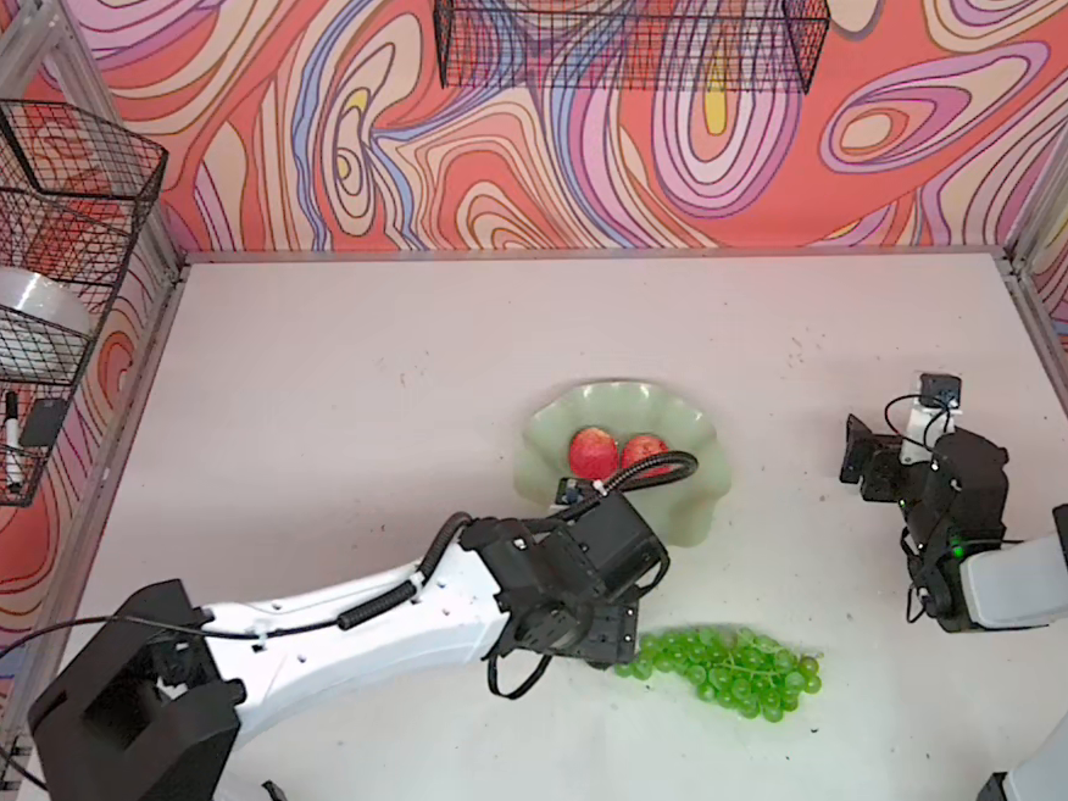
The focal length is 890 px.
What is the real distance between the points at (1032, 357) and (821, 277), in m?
0.284
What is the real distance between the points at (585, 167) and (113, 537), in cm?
71.2
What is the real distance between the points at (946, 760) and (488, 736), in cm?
42.5
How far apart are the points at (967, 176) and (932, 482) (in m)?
0.578
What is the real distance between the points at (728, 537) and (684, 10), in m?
0.596
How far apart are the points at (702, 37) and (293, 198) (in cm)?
57.0
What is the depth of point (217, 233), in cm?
124.7
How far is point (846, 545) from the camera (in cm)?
95.2
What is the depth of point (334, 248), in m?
1.265
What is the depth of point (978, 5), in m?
1.016
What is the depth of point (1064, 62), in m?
1.069
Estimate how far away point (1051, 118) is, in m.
1.130
